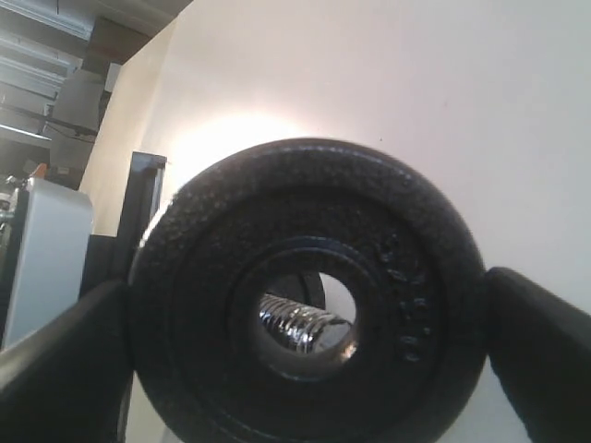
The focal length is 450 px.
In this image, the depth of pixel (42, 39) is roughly 3.503 m.
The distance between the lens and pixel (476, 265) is 0.102 m.
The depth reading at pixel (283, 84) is 0.381 m.
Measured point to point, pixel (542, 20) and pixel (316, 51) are 0.185 m apart.
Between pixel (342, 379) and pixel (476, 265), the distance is 0.040 m.
